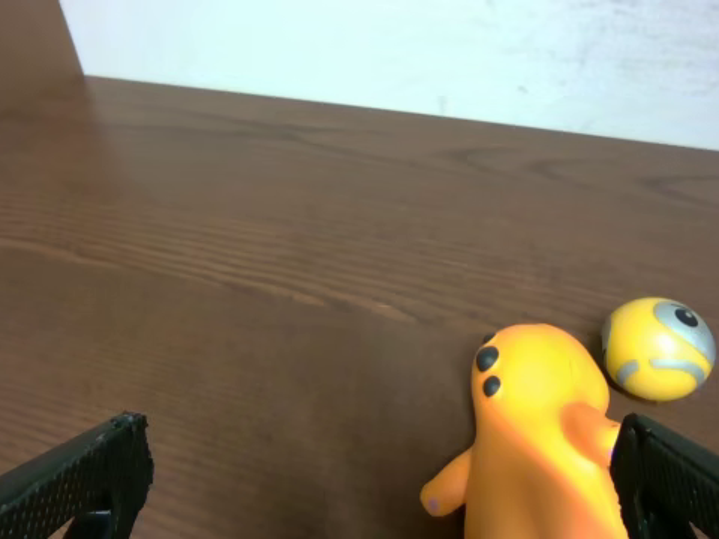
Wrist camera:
1. In three-dimensional space, how far apart are the surface at (x=168, y=295) and the surface at (x=204, y=237)?
7.0cm.
2. What is the distance between the camera and the surface at (x=560, y=342)?
23.6cm.
3. Please compare the surface at (x=168, y=295) and the surface at (x=538, y=102) and say which is nearer to the camera.
The surface at (x=168, y=295).
4. I'd like the distance from the camera to the surface at (x=439, y=148).
52.3cm.
5. Please tell me the depth of the surface at (x=119, y=409) as seen from the camera.
27.3cm.
6. Using depth, how far is the surface at (x=538, y=102) from the surface at (x=439, y=148)?
13.9cm.
7. The surface at (x=204, y=237) closer than the surface at (x=152, y=30)?
Yes.
8. In three-dimensional space, how far apart are the surface at (x=152, y=30) and the surface at (x=560, y=342)?
62.9cm.
